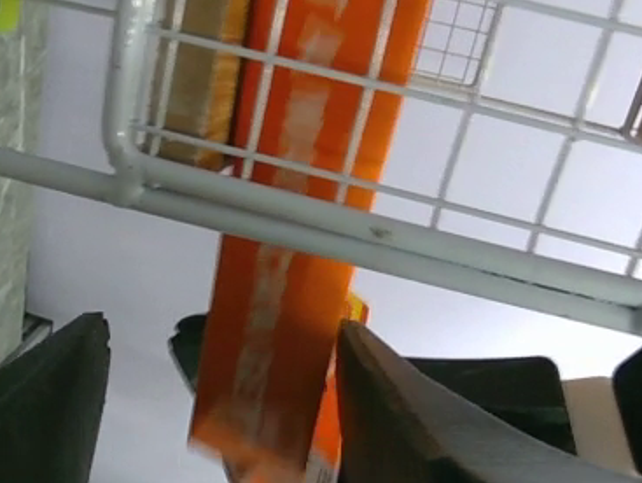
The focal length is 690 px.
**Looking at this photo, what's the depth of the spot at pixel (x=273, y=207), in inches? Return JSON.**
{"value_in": 3.5}

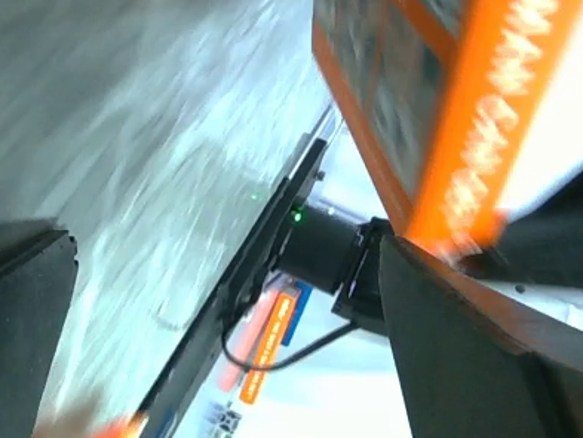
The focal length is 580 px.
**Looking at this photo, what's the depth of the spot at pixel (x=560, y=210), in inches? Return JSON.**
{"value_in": 7.0}

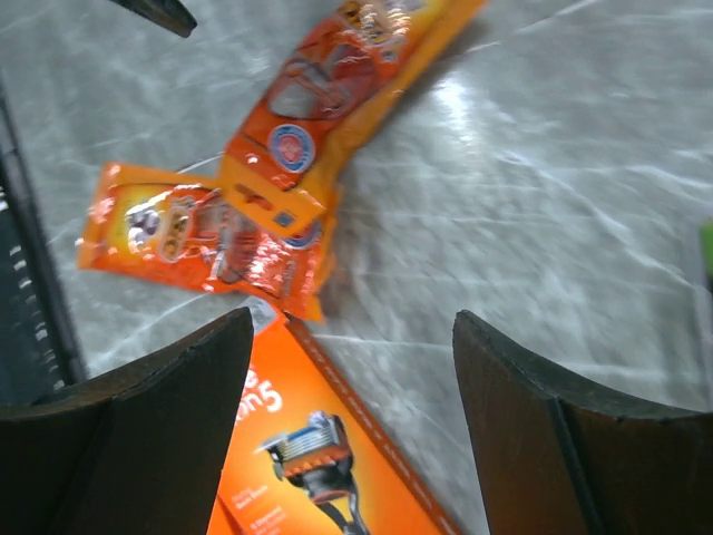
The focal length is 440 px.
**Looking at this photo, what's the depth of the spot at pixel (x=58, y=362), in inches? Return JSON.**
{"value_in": 12.2}

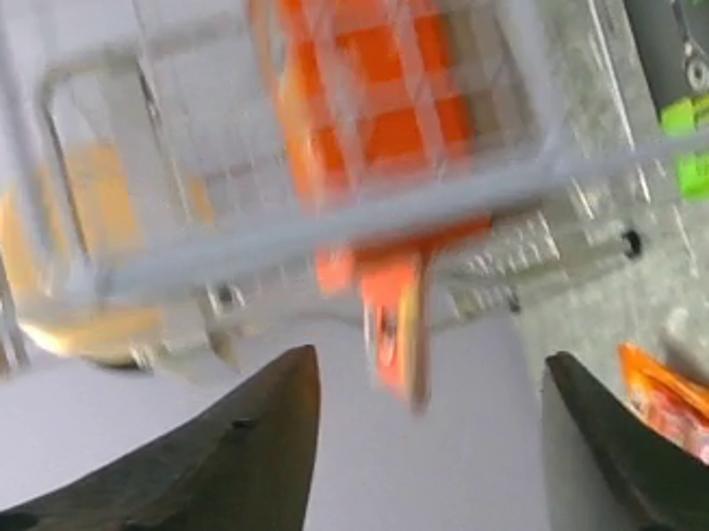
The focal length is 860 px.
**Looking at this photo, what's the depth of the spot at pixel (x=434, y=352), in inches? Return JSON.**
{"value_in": 42.9}

